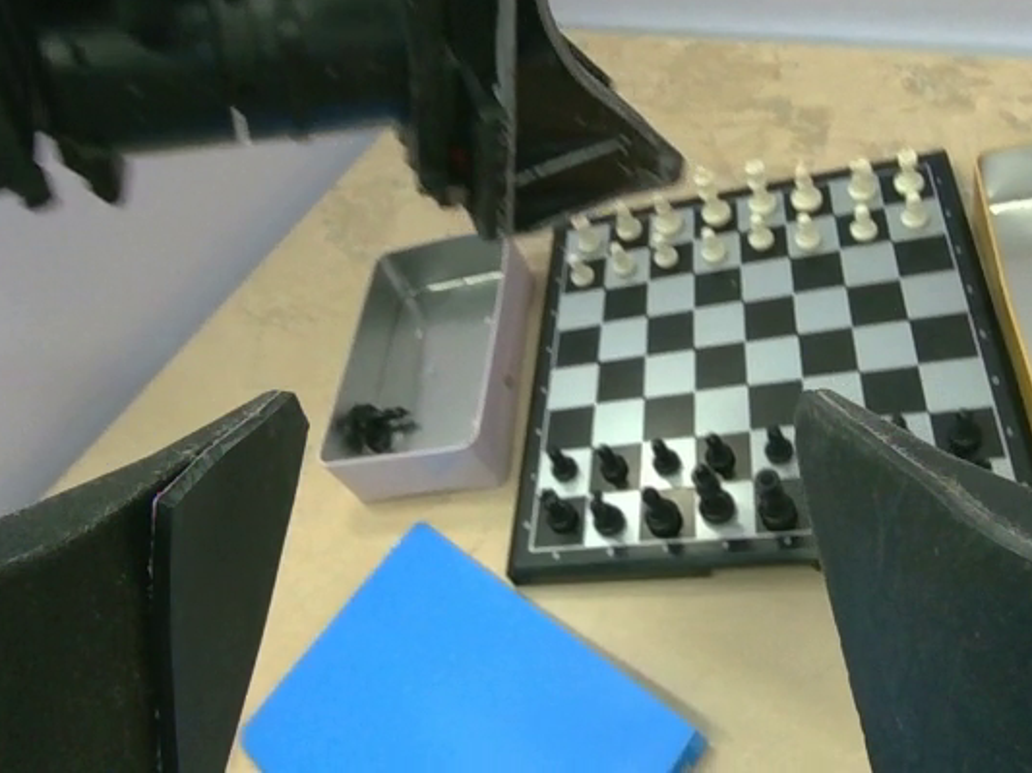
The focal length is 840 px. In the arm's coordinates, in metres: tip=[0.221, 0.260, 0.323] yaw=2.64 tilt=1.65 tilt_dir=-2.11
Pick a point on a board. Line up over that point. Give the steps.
Board: pixel (686, 351)
Going straight down, the gripper lands: below the picture
Gap right in the picture ≈ -0.018 m
Gap up in the picture ≈ 0.257 m
Picture right, in the arm's axes = (cos(yaw), sin(yaw)) = (cos(2.64), sin(2.64)) = (-0.877, 0.481)
Picture up, in the arm's axes = (-sin(yaw), cos(yaw)) = (-0.481, -0.877)
Move = gap right × picture right + gap up × picture up = -0.018 × (-0.877, 0.481) + 0.257 × (-0.481, -0.877) = (-0.108, -0.234) m
Goal = tip + move = (0.221, 0.260) + (-0.108, -0.234) = (0.113, 0.026) m
Length of the move = √((-0.108)² + (-0.234)²) = 0.258 m
Lined up before the move (within 0.02 m)? 0.258 ≥ 0.02, so no
